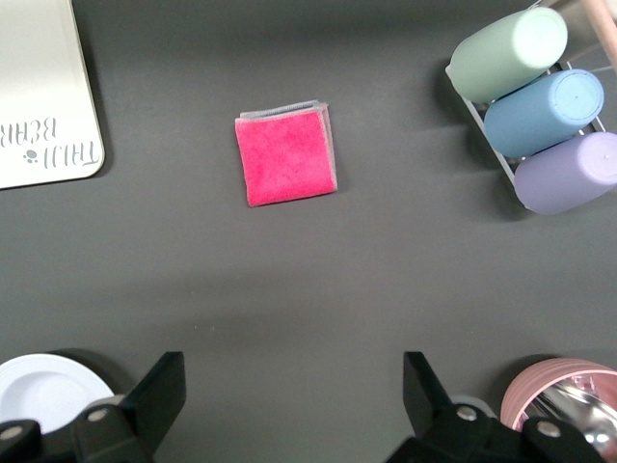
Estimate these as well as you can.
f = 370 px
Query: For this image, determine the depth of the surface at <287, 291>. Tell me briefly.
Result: The surface at <287, 291> appears at a camera distance of 53.7 centimeters.
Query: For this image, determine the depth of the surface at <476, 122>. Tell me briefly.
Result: The surface at <476, 122> appears at a camera distance of 49.2 centimeters.
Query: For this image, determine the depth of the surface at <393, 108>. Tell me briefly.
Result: The surface at <393, 108> appears at a camera distance of 49.3 centimeters.
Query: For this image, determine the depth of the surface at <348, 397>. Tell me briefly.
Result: The surface at <348, 397> appears at a camera distance of 56.1 centimeters.
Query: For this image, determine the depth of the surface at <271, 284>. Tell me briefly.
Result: The surface at <271, 284> appears at a camera distance of 53.5 centimeters.
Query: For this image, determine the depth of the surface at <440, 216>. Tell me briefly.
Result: The surface at <440, 216> appears at a camera distance of 51.5 centimeters.
